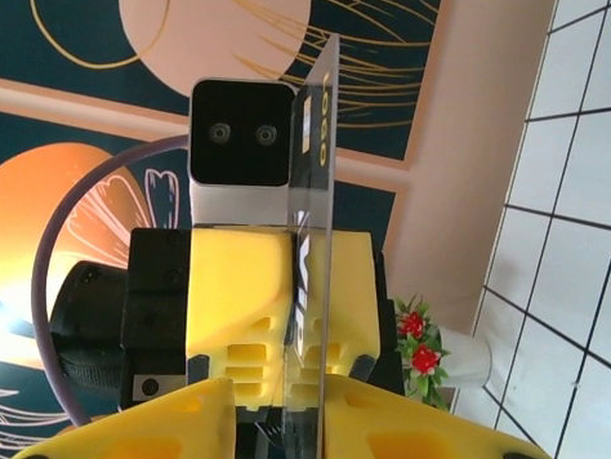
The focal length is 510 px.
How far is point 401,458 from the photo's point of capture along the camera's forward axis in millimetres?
72

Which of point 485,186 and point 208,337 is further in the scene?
point 485,186

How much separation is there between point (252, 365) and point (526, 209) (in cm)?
50.6

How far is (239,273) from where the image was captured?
123mm

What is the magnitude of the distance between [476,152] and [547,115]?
12.5cm

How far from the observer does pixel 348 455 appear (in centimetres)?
6.4

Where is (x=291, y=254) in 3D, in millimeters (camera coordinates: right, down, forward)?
(-3, 6, 120)

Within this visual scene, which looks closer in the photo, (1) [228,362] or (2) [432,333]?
(1) [228,362]

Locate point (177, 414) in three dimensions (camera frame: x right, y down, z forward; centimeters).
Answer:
(-1.9, 2.7, 7.5)

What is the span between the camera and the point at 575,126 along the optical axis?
19.92 inches

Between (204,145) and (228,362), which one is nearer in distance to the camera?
(228,362)

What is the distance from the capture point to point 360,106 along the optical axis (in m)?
0.673

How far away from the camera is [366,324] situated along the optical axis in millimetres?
125

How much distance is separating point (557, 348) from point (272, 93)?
0.391 metres

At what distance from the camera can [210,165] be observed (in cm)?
19.5

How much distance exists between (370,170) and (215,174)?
1.661 ft

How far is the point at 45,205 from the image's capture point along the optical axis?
664 millimetres

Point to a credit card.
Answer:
(316, 196)
